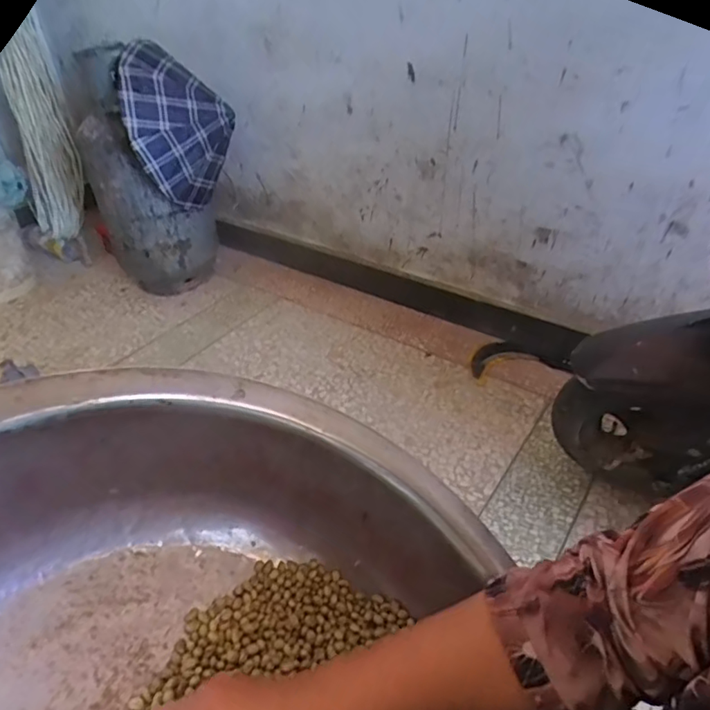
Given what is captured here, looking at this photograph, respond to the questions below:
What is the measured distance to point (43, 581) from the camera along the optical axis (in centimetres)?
41.9

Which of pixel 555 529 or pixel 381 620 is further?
pixel 555 529

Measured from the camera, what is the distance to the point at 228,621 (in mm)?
456

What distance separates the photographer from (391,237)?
1405mm

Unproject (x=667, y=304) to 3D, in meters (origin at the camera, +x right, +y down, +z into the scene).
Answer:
(0.664, -0.108, 1.148)

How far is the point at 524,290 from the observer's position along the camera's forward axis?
4.248ft

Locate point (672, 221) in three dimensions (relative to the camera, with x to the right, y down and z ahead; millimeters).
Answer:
(618, -259, 1049)

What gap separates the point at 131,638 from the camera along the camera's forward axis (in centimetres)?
42.4

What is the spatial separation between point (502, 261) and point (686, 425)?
642 millimetres

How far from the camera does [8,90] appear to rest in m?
1.55

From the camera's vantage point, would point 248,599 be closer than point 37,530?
No

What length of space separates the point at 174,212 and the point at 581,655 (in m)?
1.37

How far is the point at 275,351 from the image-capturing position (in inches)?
55.38

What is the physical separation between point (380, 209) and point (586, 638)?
1.17 metres

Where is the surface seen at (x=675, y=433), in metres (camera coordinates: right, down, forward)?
(0.462, 0.113, 0.779)

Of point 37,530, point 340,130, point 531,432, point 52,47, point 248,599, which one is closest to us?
point 37,530

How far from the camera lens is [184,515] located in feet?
1.57

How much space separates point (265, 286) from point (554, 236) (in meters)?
0.83

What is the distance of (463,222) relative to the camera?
128.9 cm

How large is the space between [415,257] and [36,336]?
106.5 cm

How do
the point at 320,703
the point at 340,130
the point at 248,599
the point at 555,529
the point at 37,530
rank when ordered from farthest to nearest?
the point at 340,130
the point at 555,529
the point at 248,599
the point at 37,530
the point at 320,703

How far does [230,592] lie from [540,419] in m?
0.90

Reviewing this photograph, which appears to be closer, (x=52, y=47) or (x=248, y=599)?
(x=248, y=599)
